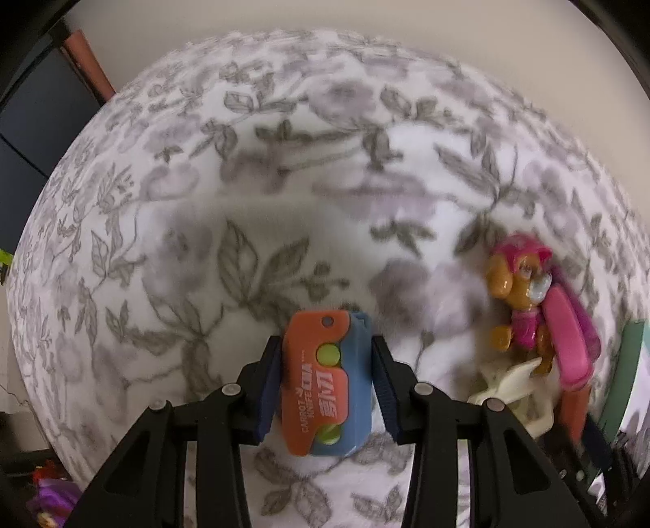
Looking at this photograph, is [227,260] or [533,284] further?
[227,260]

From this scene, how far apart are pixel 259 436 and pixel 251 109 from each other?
0.769ft

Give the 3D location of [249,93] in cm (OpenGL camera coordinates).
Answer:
(-7.3, 18.4, -18.8)

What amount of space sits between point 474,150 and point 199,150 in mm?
223

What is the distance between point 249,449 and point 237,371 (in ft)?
0.153

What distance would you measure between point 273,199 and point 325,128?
7.7 centimetres

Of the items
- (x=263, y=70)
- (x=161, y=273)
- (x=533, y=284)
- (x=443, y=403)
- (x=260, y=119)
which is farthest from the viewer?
(x=263, y=70)

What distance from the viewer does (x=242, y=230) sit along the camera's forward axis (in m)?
0.141

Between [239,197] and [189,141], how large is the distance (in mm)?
107

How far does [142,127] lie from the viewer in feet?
0.647

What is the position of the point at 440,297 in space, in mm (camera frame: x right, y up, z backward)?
(64, -10, -126)

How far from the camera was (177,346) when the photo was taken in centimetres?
12.7

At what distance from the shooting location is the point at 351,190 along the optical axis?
147 mm

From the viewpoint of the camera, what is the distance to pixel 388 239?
0.442 ft

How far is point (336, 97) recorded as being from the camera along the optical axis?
175 millimetres

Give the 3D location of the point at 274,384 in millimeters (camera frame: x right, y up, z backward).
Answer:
(-20, -42, -92)

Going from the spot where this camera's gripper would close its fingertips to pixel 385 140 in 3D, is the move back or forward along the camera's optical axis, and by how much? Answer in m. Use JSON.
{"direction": "forward", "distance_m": 0.027}

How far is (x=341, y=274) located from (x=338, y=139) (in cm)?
10.2

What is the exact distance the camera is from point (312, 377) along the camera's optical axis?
0.099 m

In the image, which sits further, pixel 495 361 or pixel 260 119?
pixel 260 119

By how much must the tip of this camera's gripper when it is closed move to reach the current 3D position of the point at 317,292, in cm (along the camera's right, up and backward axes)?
(-0.3, 2.8, -0.1)

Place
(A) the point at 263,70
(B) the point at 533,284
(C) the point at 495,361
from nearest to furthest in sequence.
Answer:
(B) the point at 533,284
(C) the point at 495,361
(A) the point at 263,70

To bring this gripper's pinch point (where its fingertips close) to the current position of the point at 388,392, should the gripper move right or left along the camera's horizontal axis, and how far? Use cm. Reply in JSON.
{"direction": "right", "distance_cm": 2.3}

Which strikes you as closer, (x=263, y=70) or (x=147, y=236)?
(x=147, y=236)

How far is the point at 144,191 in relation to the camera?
16.4 cm

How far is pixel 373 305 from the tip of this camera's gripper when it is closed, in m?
0.033

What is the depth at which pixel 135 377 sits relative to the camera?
0.122 metres
